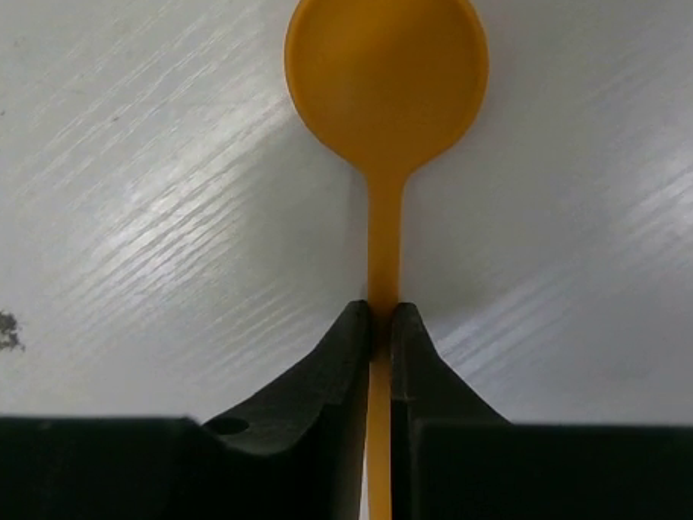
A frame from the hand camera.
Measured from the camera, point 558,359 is 6.0 inches away.
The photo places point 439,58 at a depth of 4.8 inches.
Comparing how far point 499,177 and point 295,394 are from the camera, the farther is point 499,177.
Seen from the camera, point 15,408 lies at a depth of 6.8 inches.
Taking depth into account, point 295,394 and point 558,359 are 3.5 inches apart.
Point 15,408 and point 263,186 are 3.8 inches apart.
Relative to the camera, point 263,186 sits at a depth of 5.6 inches.
